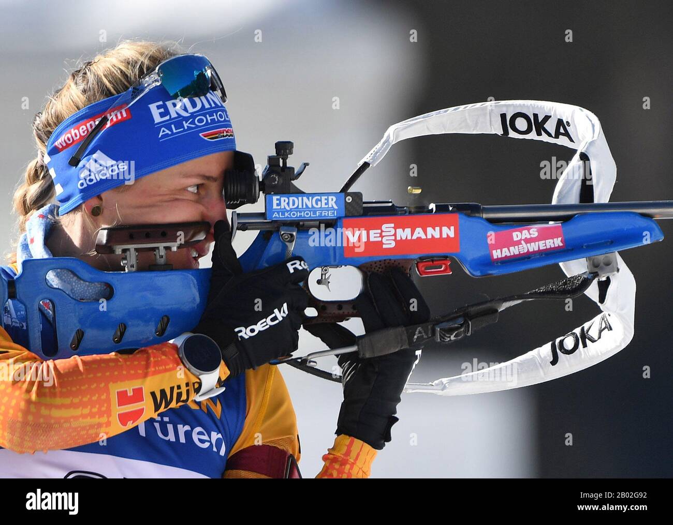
Before I do anything, I need to know how wide the black glove at (379,371) is. (in metres) A rough figure will do. Digits only.

0.09

length the viessmann sticker at (400,235) please
(in metres) A rough figure will do. Digits only.

0.12

Camera-to-black glove at (379,371) range (metres)? A rough figure will do. Digits only.

1.07

Estimate depth: the white rifle sling at (565,191). (in metres) A rough figure will do. Digits only.

1.16

Determine whether the blue headband is wider than 0.2 m.

no

From the camera, how far is the blue sunglasses lens (metres)? A rough figure will do. Digits only.

1.02

